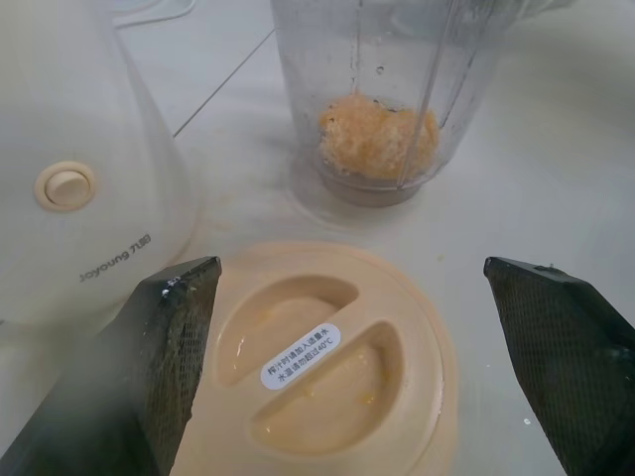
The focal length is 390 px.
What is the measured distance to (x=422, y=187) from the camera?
25.8cm

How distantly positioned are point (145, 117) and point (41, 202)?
0.058 metres

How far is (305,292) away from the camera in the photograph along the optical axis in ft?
0.615

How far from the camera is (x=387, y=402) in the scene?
0.504 ft

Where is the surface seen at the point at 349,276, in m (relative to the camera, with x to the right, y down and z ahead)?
(0.015, 0.019, 0.187)

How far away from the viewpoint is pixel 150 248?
0.199m

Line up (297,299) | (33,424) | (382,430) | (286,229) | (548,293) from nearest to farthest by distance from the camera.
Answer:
(33,424), (548,293), (382,430), (297,299), (286,229)

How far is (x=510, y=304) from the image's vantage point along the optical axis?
0.289 feet

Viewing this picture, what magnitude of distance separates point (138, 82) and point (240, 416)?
15.2 cm

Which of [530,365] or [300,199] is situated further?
[300,199]

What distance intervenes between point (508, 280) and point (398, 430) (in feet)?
0.278

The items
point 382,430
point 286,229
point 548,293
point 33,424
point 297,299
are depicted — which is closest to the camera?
point 33,424

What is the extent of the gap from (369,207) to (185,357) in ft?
0.625

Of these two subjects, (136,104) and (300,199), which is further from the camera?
(300,199)

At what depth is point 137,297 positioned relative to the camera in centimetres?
6.7

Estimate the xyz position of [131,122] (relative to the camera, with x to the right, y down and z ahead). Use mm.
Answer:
(-81, -50, 169)

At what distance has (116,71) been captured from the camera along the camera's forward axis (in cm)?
16.0

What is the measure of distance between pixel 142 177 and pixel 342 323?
0.372 feet

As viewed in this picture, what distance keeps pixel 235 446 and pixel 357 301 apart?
7.7 cm

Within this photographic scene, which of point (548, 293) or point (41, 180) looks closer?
point (548, 293)

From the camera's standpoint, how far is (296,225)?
24.1 cm

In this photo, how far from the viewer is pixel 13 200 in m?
0.143

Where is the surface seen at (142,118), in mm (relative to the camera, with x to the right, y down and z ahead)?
(-79, -53, 175)
